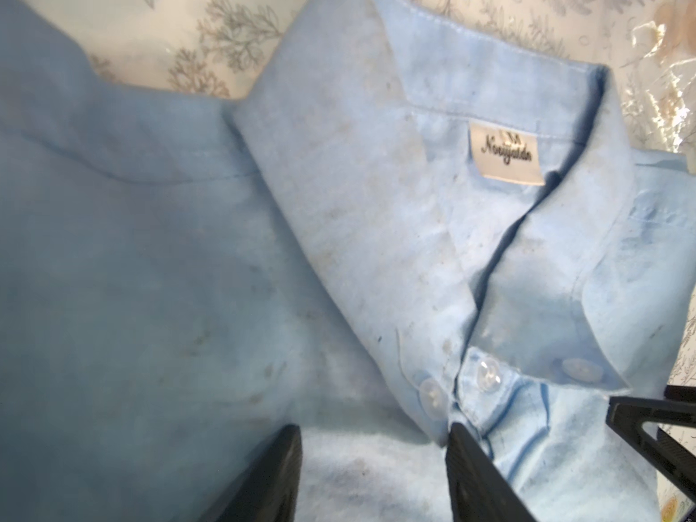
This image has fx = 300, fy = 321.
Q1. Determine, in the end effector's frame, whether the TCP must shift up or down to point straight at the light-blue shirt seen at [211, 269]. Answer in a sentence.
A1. To aim directly at the light-blue shirt seen at [211, 269], the end effector must shift, in its own frame, up.

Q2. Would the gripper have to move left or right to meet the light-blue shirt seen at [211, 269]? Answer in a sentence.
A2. In this image, the light-blue shirt seen at [211, 269] sits on the gripper's left.

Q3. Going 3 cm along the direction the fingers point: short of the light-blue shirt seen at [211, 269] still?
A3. no

